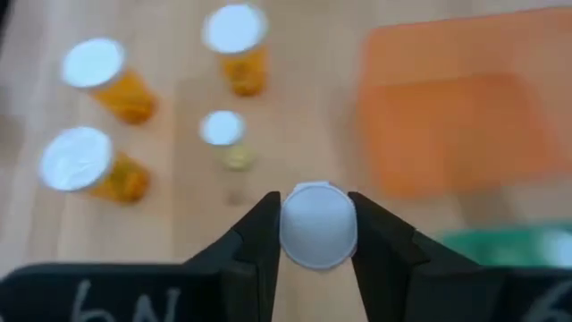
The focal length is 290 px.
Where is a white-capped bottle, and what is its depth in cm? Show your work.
Position in the image: (318, 224)
Opposite edges: (318, 182), (318, 269)
Size in pixels = 269 - 182 = 87 px
True size: about 2.7 cm
Distance from the camera = focal length * true size / size in pixels = 290 * 2.7 / 87 = 9.0 cm
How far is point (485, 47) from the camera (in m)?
0.252
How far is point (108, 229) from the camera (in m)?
0.223
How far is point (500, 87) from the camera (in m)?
0.280
